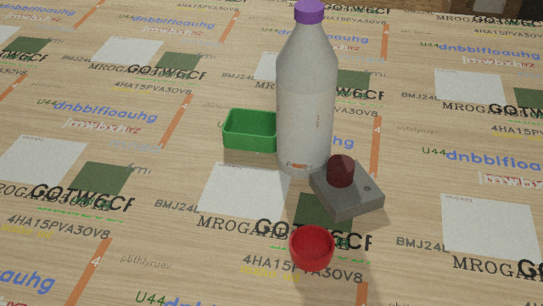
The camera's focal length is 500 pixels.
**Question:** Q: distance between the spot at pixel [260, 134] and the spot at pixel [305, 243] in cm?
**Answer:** 19.2 centimeters

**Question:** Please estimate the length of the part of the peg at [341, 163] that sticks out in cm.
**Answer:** 2.4 centimeters

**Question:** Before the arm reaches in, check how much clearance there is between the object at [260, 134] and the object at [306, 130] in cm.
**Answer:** 0.4 centimeters

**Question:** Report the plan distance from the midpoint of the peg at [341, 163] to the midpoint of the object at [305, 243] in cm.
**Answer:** 10.2 centimeters

